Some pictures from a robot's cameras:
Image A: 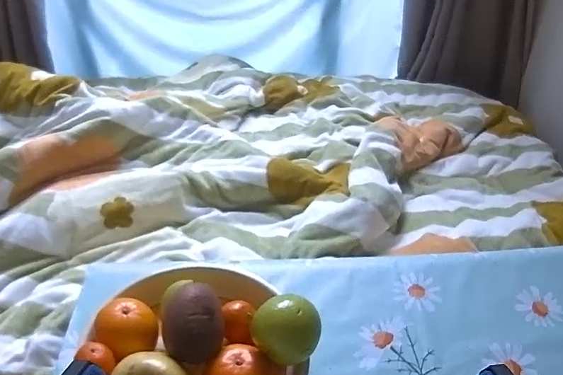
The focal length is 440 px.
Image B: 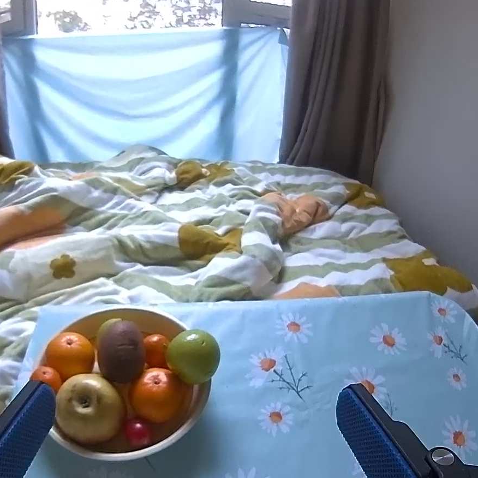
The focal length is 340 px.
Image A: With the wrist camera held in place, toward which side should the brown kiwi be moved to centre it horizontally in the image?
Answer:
Right.
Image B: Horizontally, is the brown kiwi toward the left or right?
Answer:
Left.
